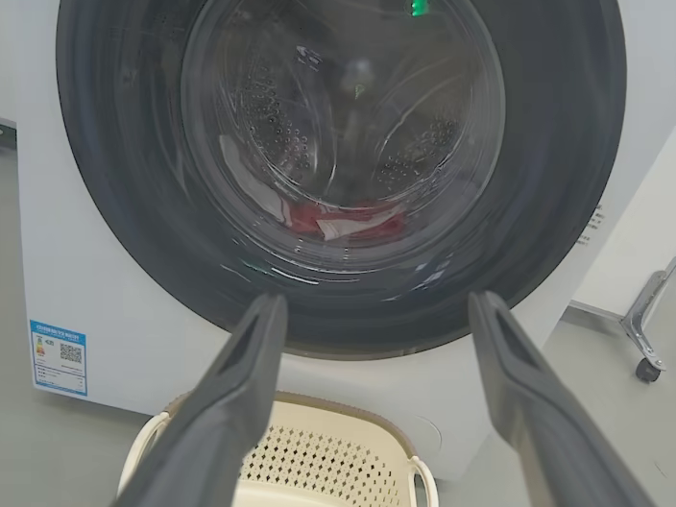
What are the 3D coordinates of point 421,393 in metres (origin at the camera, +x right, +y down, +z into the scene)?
(0.096, 0.160, 0.544)

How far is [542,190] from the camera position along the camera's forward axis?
393 mm

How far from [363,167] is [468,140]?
0.110 metres

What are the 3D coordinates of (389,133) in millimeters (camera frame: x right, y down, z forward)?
(51, -118, 458)

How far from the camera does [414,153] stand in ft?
1.505

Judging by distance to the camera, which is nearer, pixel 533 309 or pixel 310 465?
pixel 533 309

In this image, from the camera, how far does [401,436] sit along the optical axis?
520 mm

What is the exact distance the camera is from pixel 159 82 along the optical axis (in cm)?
39.8

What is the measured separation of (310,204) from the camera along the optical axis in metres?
0.505

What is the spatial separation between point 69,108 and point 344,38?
0.788 ft

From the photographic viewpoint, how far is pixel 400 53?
1.348 feet

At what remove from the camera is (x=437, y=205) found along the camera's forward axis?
0.461 meters

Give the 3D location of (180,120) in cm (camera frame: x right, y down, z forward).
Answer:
(-14.0, -11.8, 42.0)

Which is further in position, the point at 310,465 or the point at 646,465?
the point at 646,465

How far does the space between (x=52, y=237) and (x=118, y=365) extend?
16.5cm

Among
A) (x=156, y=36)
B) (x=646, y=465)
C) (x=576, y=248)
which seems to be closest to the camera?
(x=156, y=36)

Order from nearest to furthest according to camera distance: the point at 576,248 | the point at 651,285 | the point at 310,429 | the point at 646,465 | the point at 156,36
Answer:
the point at 156,36
the point at 576,248
the point at 310,429
the point at 646,465
the point at 651,285

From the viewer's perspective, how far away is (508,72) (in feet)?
1.175

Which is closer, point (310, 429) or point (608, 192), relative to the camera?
point (608, 192)

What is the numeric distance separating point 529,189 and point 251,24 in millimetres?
282

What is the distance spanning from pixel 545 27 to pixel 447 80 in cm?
9.7

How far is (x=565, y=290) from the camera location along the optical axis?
46.7 centimetres

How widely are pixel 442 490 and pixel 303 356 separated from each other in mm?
301
